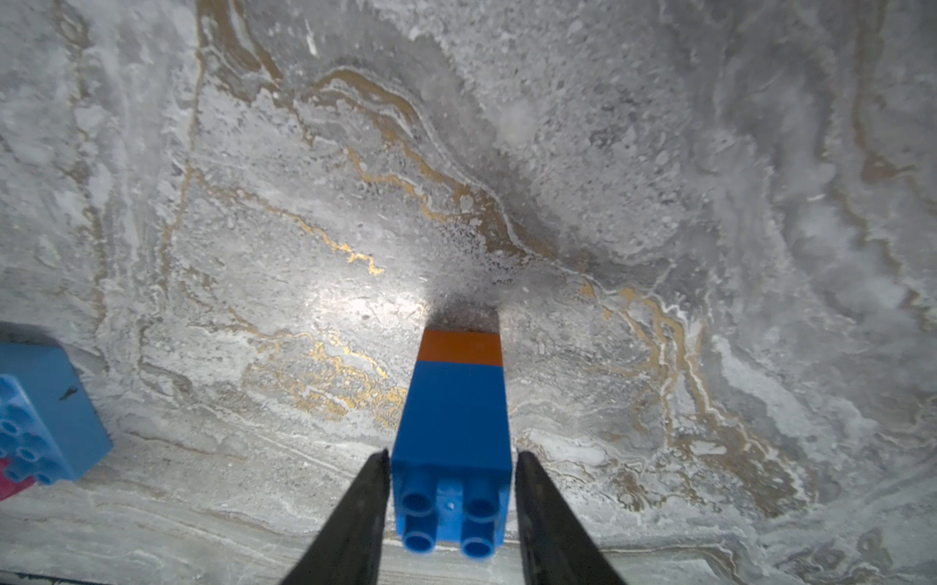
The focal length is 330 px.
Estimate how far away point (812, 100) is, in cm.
9.8
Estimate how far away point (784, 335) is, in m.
0.128
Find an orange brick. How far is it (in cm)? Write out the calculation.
Position in the image: (459, 346)
Endpoints: (420, 344), (501, 349)
Apparent size = sqrt((501 - 420)**2 + (349 - 344)**2) = 81 px
True size ~ 3.1 cm
Distance from the camera = focal length * true size / apparent size = 330 * 3.1 / 81 = 12.6 cm
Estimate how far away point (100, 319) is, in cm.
14.6
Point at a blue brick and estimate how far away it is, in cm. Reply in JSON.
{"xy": [451, 430], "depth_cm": 9.3}
